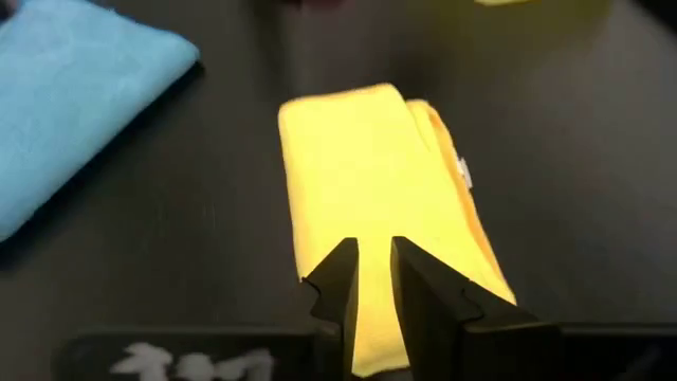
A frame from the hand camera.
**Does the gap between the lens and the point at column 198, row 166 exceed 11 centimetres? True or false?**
True.

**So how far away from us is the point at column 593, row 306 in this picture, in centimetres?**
17.7 centimetres, roughly.

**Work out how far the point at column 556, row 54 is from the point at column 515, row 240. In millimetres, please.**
Around 187 millimetres, point to point.

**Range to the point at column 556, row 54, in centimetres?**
Depth: 28.5 centimetres.

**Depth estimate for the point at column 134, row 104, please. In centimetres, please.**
Roughly 23.5 centimetres from the viewpoint.

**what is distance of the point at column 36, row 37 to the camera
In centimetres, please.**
The depth is 24.7 centimetres.

